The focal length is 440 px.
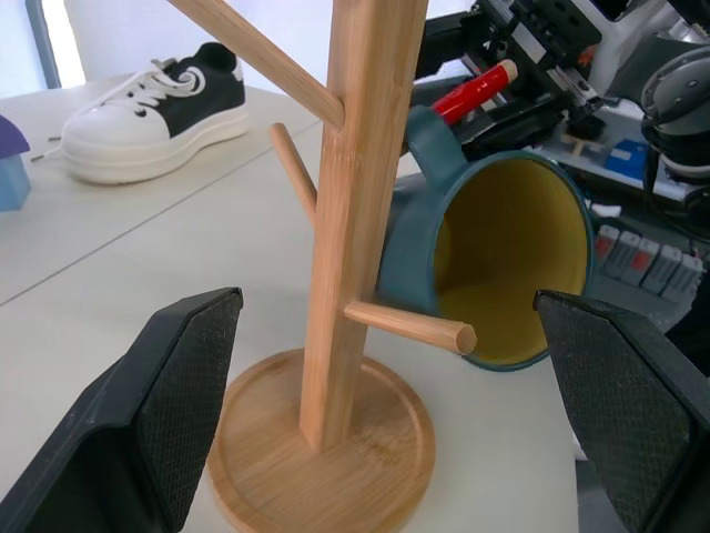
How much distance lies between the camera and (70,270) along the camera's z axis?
0.330 m

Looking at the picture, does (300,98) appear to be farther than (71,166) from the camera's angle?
No

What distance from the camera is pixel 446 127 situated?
6.21 inches

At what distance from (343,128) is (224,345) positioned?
0.080 meters

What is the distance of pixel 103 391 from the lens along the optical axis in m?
0.061

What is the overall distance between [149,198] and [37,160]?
0.484ft

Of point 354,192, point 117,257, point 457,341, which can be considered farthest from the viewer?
point 117,257

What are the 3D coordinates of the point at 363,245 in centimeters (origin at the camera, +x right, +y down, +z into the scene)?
(0.3, -0.8, 16.2)

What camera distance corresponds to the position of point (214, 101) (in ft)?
1.699

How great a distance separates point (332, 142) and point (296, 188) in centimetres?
4.5

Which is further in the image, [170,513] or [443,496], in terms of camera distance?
[443,496]

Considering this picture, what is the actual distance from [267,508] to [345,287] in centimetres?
11.7

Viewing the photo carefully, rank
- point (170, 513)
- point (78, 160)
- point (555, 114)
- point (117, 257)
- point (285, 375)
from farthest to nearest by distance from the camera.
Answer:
point (78, 160) → point (117, 257) → point (285, 375) → point (555, 114) → point (170, 513)

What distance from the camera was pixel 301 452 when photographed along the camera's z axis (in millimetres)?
227

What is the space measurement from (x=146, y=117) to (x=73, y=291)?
8.48 inches

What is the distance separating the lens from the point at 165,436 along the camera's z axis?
0.065 metres

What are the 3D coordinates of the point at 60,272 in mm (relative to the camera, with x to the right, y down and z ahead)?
(-221, 4, 327)

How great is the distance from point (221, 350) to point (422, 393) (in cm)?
21.5

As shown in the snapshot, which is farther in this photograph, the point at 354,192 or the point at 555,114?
the point at 555,114

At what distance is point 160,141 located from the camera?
45.1 cm

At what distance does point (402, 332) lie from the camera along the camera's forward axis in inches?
5.52

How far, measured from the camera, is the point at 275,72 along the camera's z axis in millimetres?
123

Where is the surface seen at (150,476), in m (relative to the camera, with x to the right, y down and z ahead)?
(-0.029, 0.030, 0.061)
